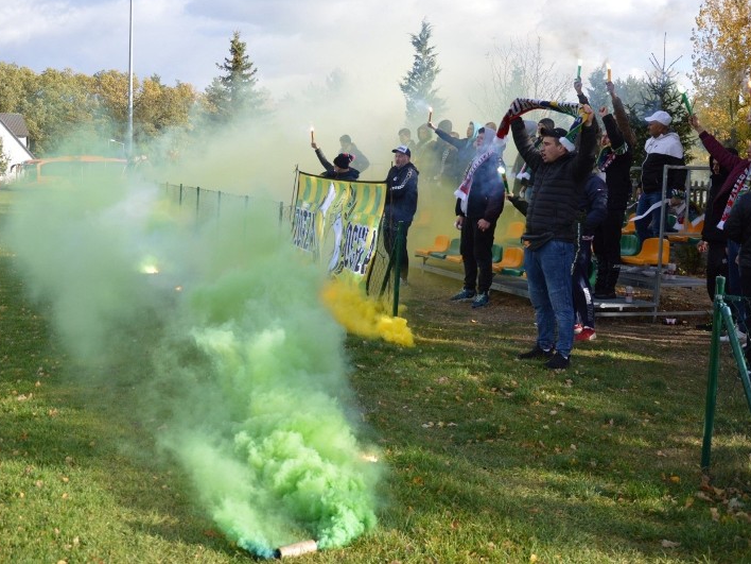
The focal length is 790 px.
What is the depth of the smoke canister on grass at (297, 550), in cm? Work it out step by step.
Opposite edges: (276, 554), (317, 544)
Real size ≈ 19.7 cm
Size in pixels = √((317 - 276)² + (554 - 544)²) = 42 px
Depth = focal length × real size / size in pixels = 790 × 19.7 / 42 = 370.5 cm
